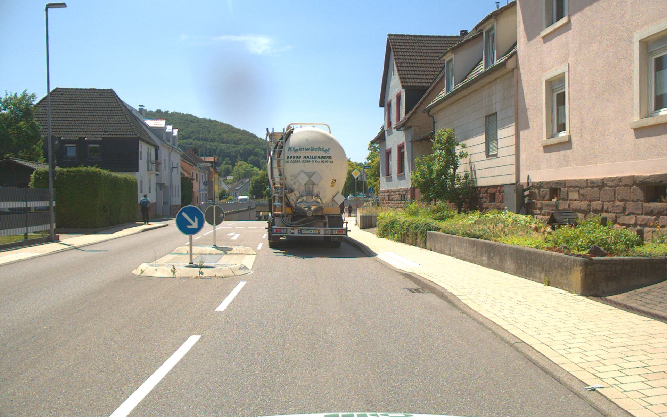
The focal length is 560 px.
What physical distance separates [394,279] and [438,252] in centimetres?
429

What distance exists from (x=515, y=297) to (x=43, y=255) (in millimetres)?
13064

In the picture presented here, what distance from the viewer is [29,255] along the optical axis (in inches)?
604

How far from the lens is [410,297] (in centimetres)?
918

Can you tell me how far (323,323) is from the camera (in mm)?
7120

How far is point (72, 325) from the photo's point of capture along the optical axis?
6.83m

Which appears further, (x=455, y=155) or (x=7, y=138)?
(x=7, y=138)

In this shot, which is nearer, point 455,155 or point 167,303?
point 167,303

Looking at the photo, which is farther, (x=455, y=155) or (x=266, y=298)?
(x=455, y=155)

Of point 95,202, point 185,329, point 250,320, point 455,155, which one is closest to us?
point 185,329

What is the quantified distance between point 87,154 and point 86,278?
1603 inches

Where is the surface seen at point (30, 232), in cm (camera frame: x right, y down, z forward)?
(-1026, 87, 1868)

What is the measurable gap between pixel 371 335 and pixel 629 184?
809 centimetres

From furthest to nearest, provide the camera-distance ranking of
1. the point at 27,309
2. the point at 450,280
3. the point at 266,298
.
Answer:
the point at 450,280 > the point at 266,298 > the point at 27,309

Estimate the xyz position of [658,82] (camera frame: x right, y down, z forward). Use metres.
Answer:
(6.51, -2.38, 11.43)

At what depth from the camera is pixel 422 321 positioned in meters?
7.29

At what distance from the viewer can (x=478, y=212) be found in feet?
57.5

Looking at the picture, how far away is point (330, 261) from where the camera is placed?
48.0 feet

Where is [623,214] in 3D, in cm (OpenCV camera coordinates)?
(610, 20, 1201)

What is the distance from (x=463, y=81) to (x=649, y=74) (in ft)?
34.2

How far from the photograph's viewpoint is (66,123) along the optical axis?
160 feet

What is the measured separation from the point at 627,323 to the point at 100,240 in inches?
751

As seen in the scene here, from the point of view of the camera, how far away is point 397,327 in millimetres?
6911
